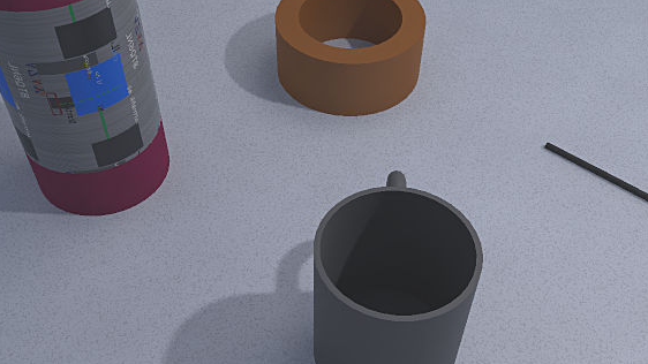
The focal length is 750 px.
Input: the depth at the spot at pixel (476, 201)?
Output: 49.1 cm
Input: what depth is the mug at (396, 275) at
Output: 42.7 cm
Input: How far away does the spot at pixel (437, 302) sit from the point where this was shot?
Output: 41.9 cm
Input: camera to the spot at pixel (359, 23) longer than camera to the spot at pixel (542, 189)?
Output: yep
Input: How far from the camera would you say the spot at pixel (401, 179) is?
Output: 39.5 cm
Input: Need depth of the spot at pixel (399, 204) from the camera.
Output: 38.1 cm
